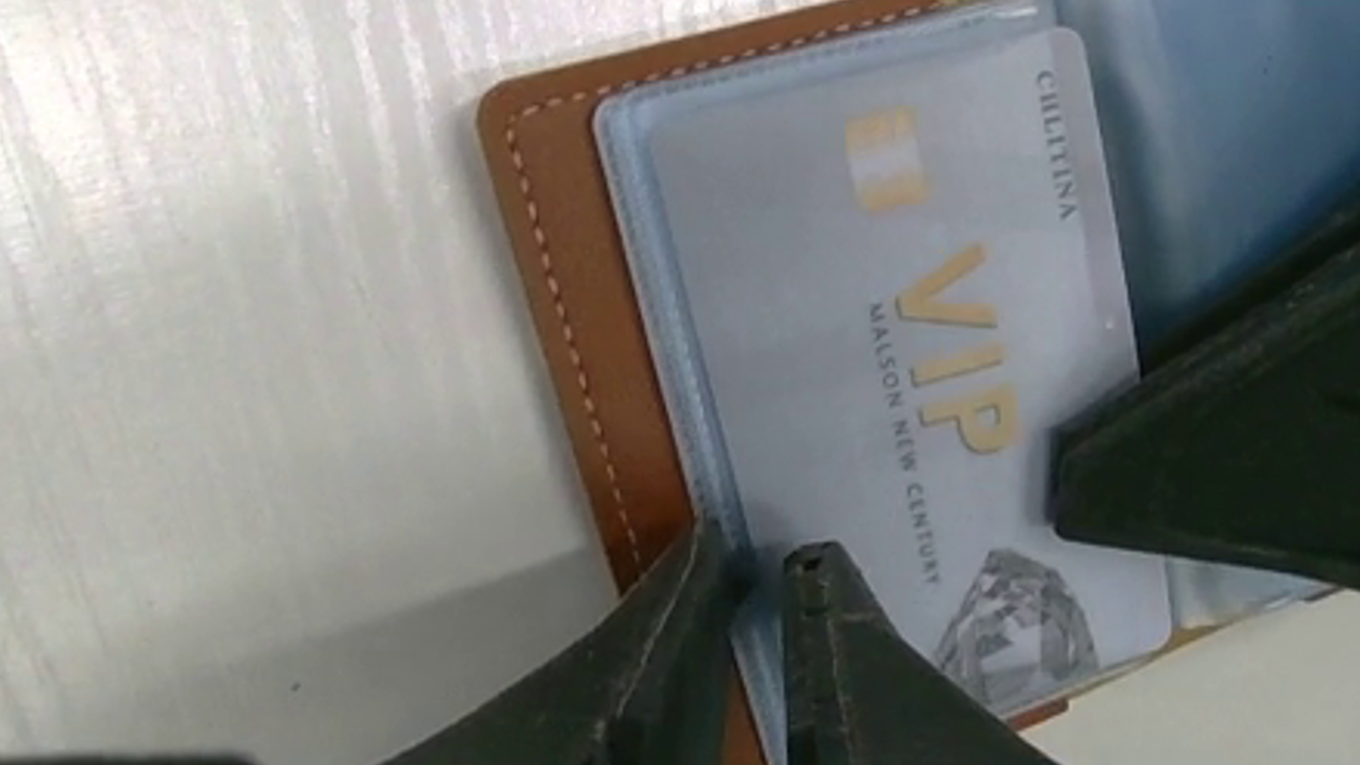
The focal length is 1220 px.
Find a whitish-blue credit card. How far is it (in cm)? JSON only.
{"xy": [890, 280], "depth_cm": 14.5}
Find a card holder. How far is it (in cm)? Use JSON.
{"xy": [537, 122], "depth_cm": 14.0}
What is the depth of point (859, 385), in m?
0.149
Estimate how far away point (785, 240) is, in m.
0.141
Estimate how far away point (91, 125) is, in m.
0.125
